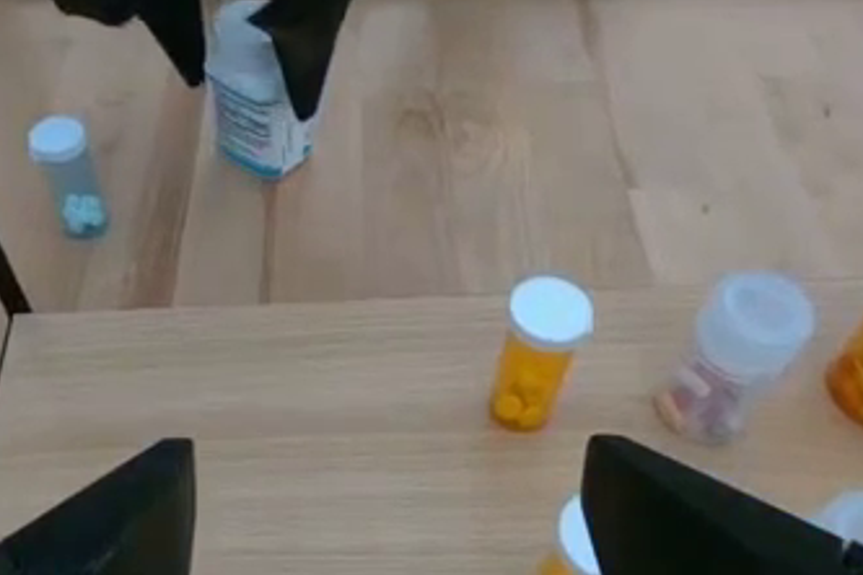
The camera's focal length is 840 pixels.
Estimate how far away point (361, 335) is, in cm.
33.8
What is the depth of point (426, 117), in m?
0.49
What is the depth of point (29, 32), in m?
0.55
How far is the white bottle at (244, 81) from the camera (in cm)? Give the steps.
Physical size ≈ 8.8 cm
Opposite edges: (215, 14), (284, 173)
Size in the image = sqrt((284 - 215)^2 + (173 - 14)^2) = 173 px
Depth = focal length * physical size / size in the image = 840 * 8.8 / 173 = 42.7 cm
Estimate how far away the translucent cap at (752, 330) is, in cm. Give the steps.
Physical size ≈ 3.5 cm
Opposite edges: (731, 373), (779, 276)
Size in the image = sqrt((779 - 731)^2 + (373 - 276)^2) = 108 px
Depth = focal length * physical size / size in the image = 840 * 3.5 / 108 = 27.2 cm
